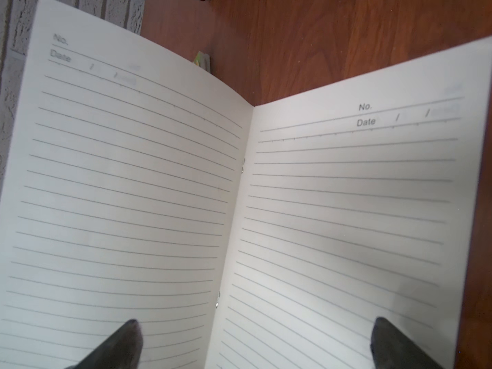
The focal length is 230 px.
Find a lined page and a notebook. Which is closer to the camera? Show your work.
Lined page: pixel (349, 240), depth ≈ 12.1 cm
Notebook: pixel (229, 221), depth ≈ 19.1 cm
Depths: 12.1 < 19.1
Closer: lined page
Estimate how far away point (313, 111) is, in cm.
14.8
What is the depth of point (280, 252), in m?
0.155
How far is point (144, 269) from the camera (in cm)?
15.5
